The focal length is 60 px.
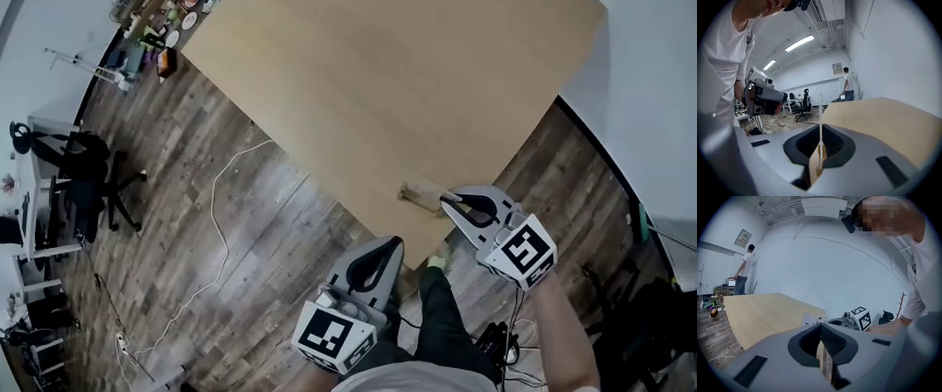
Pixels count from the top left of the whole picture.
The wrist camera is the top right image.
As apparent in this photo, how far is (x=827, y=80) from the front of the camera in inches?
119.64

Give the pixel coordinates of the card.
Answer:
(821, 106)

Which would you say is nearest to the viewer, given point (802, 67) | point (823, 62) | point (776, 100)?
point (776, 100)

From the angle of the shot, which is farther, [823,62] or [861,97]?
[823,62]

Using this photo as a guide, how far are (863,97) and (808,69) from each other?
3.08 metres

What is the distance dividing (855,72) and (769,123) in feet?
13.52

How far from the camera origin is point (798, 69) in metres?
3.35

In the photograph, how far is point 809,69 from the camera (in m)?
3.14

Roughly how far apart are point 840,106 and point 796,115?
7.710 feet

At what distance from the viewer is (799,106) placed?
2.11 m

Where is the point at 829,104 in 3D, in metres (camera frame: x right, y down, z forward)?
(0.136, 0.128, 0.929)

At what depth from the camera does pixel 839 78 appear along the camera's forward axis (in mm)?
2777

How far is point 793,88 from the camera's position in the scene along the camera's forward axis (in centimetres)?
378.8

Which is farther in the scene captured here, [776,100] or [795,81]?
[795,81]

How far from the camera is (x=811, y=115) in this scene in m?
2.36

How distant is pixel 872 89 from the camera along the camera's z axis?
42.14 inches

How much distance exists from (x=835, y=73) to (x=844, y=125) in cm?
286.2

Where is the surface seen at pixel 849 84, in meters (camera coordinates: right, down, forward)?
(0.999, -0.433, 1.876)
